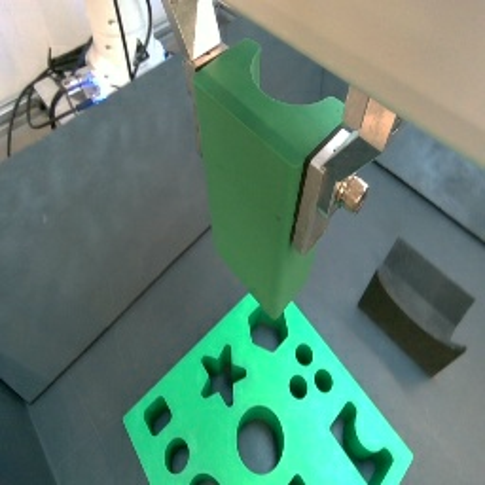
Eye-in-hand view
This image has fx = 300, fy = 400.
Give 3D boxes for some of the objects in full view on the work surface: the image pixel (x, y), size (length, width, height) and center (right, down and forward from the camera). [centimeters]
black curved block: [415, 304]; [11.8, 11.4, 6.4]; [25.4, 6.0, 42.8] cm

